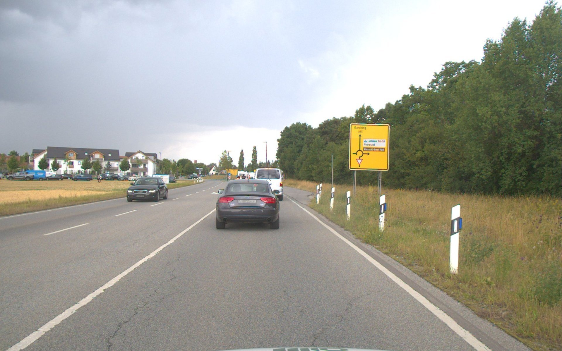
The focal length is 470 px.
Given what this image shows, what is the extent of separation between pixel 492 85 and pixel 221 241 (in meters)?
18.6

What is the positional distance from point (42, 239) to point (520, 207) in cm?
1486

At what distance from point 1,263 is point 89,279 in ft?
8.11

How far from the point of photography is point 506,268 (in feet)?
23.3

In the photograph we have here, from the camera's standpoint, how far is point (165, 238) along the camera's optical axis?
11.6 meters

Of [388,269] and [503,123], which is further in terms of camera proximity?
[503,123]

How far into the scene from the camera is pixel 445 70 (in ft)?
190

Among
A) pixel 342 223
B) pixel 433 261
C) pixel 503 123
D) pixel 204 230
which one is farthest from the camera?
pixel 503 123

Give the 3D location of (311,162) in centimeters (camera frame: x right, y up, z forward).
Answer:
(427, 151, 7657)

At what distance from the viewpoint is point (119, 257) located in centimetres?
878

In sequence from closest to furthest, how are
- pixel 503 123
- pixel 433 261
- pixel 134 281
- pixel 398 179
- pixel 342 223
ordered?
pixel 134 281 < pixel 433 261 < pixel 342 223 < pixel 503 123 < pixel 398 179

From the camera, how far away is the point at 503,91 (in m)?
23.8

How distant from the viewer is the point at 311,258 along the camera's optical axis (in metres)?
8.62

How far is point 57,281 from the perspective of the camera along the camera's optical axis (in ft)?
22.4

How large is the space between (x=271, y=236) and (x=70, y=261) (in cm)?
505

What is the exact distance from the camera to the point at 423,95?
2391 inches

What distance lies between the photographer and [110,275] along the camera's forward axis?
284 inches

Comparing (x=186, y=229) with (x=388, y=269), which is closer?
(x=388, y=269)

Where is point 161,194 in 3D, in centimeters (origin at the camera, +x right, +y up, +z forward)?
(-757, -127, 2878)

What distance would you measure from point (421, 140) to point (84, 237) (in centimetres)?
3242

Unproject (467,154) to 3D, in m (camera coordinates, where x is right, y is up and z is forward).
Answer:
(9.94, 0.96, 25.82)

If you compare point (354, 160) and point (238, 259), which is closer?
point (238, 259)

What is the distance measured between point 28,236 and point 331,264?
26.9 feet
